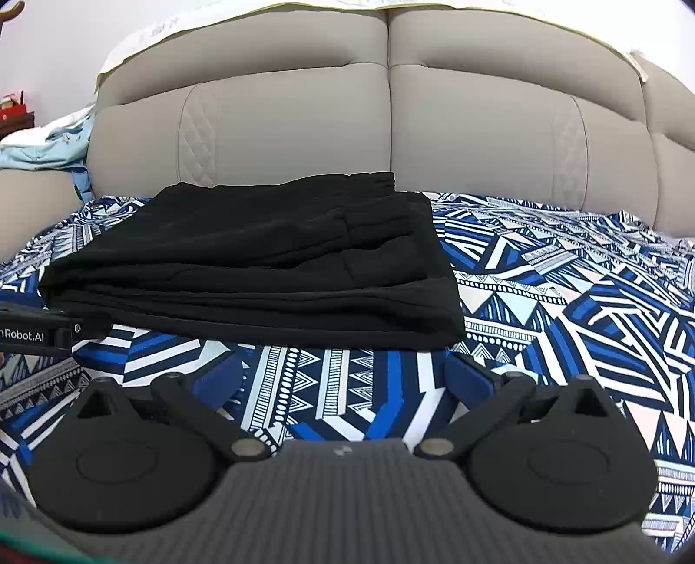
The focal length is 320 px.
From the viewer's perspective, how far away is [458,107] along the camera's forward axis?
0.47 m

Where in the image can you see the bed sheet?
(565, 282)

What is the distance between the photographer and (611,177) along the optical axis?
1.444ft

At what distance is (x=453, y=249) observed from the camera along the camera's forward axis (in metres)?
0.26

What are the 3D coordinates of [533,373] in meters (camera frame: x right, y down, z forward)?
(0.098, 0.051, 0.142)

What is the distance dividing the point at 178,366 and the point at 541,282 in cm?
24.8

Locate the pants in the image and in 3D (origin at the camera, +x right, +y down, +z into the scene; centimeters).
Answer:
[261, 256], at (-5.2, -1.2, 19.7)

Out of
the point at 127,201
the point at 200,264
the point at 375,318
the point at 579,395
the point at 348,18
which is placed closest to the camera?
the point at 579,395

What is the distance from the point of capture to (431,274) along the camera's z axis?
0.621 ft

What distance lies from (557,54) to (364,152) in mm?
461

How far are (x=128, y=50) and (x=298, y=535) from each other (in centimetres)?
86.0

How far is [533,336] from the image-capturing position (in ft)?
0.54

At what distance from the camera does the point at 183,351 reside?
0.16 m

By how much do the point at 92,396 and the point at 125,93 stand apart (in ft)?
2.47

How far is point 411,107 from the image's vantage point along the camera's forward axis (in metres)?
0.49

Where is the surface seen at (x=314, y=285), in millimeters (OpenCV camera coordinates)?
(-17, 6, 184)

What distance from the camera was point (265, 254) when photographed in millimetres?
198

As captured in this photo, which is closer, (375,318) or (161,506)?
(161,506)

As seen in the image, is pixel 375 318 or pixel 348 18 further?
pixel 348 18
